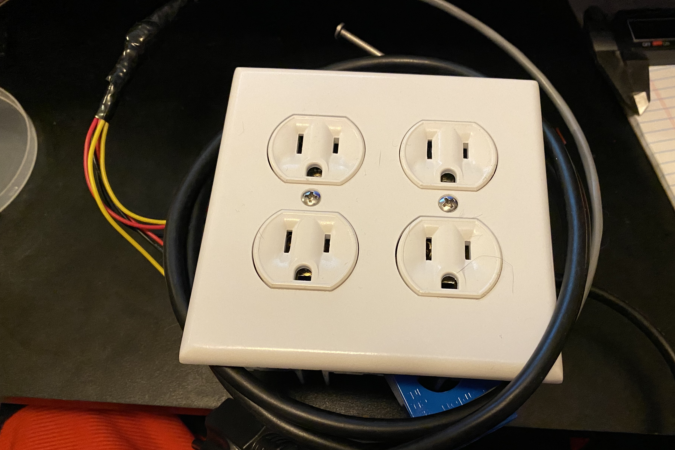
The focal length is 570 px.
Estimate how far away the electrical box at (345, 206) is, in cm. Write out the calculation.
Edges: (203, 225), (551, 225)
Actual size ~ 12.1 cm
Size in pixels = 551 - 203 = 348 px
Distance from the camera = focal length * actual size / size in pixels = 570 * 12.1 / 348 = 19.8 cm
